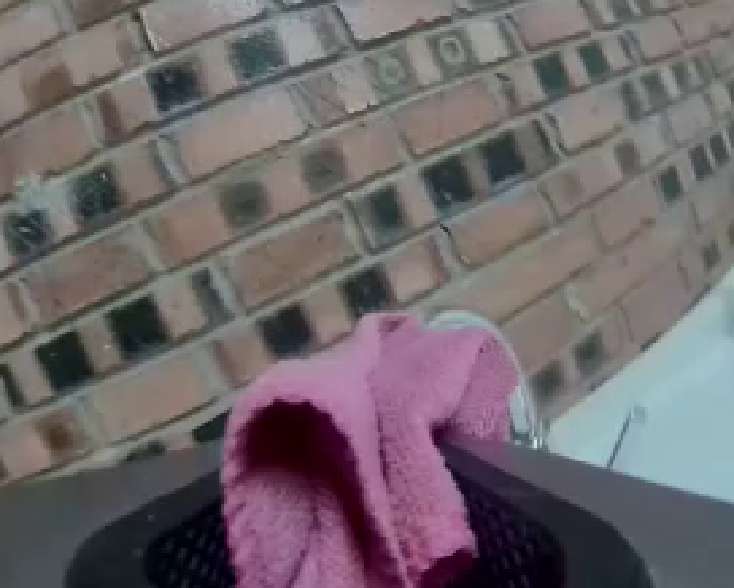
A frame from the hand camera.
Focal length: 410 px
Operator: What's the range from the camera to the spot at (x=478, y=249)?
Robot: approximately 15.1 in
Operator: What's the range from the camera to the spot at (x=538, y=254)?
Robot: approximately 15.8 in
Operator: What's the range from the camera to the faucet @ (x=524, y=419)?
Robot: approximately 13.2 in
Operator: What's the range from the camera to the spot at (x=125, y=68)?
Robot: approximately 11.3 in
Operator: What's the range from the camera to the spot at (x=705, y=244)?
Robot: approximately 18.4 in
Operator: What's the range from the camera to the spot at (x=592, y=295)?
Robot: approximately 16.7 in
